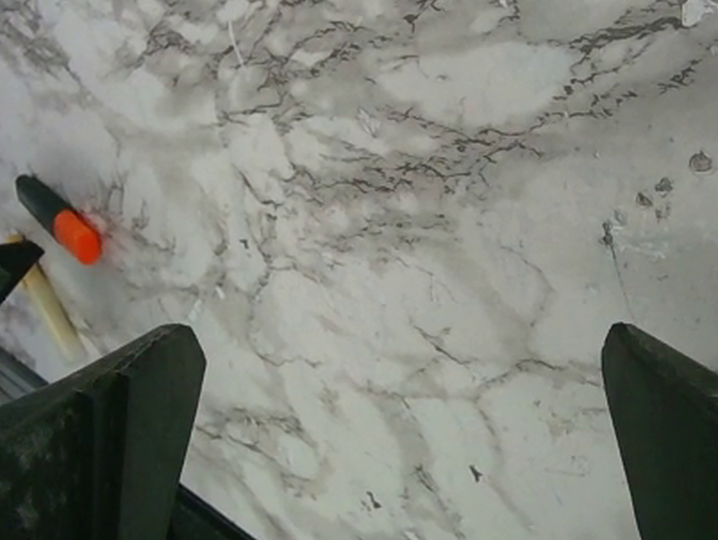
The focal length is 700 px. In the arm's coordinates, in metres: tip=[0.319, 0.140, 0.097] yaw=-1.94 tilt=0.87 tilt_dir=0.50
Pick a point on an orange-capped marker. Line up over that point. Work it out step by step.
Orange-capped marker: at (40, 199)
Where the gripper would land: (597, 237)
Gap right in the image ≈ -0.418 m
Gap up in the image ≈ -0.061 m (measured parallel to the ground, though from here the point appears above the landing spot)
Image right, in the arm's axes = (cos(yaw), sin(yaw)) = (cos(-1.94), sin(-1.94)) = (-0.361, -0.933)
Image up, in the arm's axes = (-sin(yaw), cos(yaw)) = (0.933, -0.361)
Move = gap right × image right + gap up × image up = -0.418 × (-0.361, -0.933) + (-0.061) × (0.933, -0.361) = (0.094, 0.412) m
New position = tip + move = (0.319, 0.140) + (0.094, 0.412) = (0.413, 0.552) m
Length of the move = √(0.094² + 0.412²) = 0.423 m
Lined up to begin with (within 0.02 m)? 0.423 ≥ 0.02, so no
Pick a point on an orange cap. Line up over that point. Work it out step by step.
Orange cap: at (75, 235)
Where the gripper would land: (597, 237)
Gap right in the image ≈ -0.362 m
Gap up in the image ≈ -0.075 m
Image right, in the arm's axes = (cos(yaw), sin(yaw)) = (cos(-1.94), sin(-1.94)) = (-0.361, -0.933)
Image up, in the arm's axes = (-sin(yaw), cos(yaw)) = (0.933, -0.361)
Move = gap right × image right + gap up × image up = -0.362 × (-0.361, -0.933) + (-0.075) × (0.933, -0.361) = (0.061, 0.365) m
New position = tip + move = (0.319, 0.140) + (0.061, 0.365) = (0.380, 0.505) m
Length of the move = √(0.061² + 0.365²) = 0.370 m
Lined up to begin with (within 0.02 m)? 0.370 ≥ 0.02, so no
